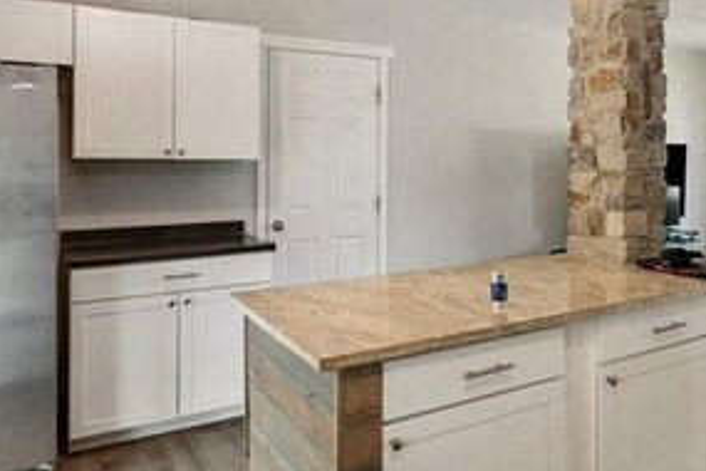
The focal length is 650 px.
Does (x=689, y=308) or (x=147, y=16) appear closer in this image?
(x=689, y=308)

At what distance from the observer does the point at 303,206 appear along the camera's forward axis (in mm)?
4161

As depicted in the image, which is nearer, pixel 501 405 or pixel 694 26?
pixel 501 405

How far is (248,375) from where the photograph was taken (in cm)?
218

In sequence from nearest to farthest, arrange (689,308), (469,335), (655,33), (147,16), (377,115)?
(469,335), (689,308), (655,33), (147,16), (377,115)

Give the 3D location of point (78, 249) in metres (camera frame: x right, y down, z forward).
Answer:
(-1.34, 0.05, 3.59)

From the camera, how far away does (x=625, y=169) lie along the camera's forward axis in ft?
8.07

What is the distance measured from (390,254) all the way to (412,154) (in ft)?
2.31

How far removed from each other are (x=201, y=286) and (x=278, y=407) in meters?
1.64

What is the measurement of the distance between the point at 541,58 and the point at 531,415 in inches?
151

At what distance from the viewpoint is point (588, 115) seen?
2650 millimetres

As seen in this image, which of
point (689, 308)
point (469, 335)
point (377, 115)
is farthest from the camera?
point (377, 115)

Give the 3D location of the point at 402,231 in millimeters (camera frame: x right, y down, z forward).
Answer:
(381, -40, 4485)

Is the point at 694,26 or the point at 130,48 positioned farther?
the point at 694,26

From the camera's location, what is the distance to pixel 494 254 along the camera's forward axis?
16.1 ft

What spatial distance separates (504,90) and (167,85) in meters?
2.49

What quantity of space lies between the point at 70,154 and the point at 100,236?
0.45 meters

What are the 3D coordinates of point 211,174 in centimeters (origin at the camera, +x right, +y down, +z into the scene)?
(-77, -37, 395)

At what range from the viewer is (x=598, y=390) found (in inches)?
76.7

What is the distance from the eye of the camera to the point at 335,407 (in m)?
1.58

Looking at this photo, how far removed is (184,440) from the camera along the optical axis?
3529 mm

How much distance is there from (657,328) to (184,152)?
254cm

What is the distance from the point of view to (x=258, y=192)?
4.04m
